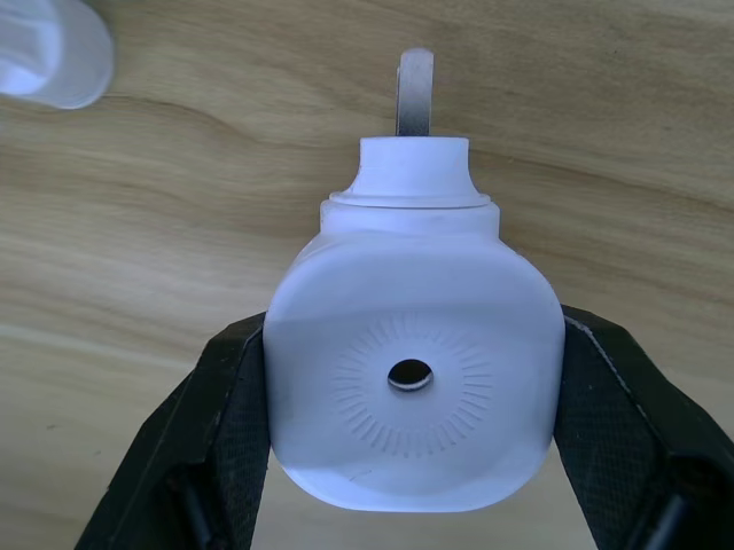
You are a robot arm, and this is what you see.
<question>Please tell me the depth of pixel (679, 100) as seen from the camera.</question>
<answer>0.109 m</answer>
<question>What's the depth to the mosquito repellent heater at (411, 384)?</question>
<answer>0.086 m</answer>
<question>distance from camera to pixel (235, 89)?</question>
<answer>0.115 m</answer>
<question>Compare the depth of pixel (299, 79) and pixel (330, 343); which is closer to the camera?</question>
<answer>Pixel (330, 343)</answer>
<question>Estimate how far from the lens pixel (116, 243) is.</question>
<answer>0.129 m</answer>
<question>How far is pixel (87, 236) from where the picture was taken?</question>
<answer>0.129 m</answer>
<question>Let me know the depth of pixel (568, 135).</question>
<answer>0.112 m</answer>
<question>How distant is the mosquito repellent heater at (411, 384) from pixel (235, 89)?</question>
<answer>0.086 m</answer>
